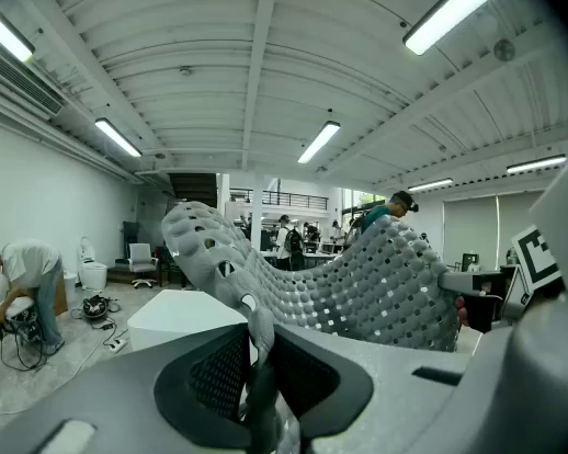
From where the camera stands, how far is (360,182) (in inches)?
179.02

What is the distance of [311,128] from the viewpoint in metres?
2.401

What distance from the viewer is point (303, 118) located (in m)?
2.178

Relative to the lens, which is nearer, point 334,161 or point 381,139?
point 381,139

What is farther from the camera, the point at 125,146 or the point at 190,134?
the point at 190,134

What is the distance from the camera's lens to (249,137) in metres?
2.421

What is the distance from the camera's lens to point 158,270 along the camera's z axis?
2662mm

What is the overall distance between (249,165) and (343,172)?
2.301 metres

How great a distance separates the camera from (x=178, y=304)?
1.030 meters

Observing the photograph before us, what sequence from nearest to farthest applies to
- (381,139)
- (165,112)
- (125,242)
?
(165,112) → (381,139) → (125,242)

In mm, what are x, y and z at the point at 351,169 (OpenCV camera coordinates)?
(1615, -1381, 3832)

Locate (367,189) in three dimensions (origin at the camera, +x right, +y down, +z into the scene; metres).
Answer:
(2.429, -1.116, 4.623)

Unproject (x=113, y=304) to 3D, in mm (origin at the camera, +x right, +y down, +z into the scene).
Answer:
(-2426, 1065, 1463)

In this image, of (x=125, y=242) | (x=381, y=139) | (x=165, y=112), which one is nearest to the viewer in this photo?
(x=165, y=112)

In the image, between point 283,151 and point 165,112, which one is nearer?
point 165,112

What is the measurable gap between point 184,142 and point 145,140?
72.0 centimetres

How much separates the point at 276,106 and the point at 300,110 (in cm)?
31.5

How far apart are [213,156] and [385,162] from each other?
11.976 feet

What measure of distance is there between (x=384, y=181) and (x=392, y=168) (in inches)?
34.90

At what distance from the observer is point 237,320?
927 mm

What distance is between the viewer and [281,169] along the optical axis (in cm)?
393.1

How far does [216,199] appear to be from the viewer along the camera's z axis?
4355mm

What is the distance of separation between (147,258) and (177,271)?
68.8cm
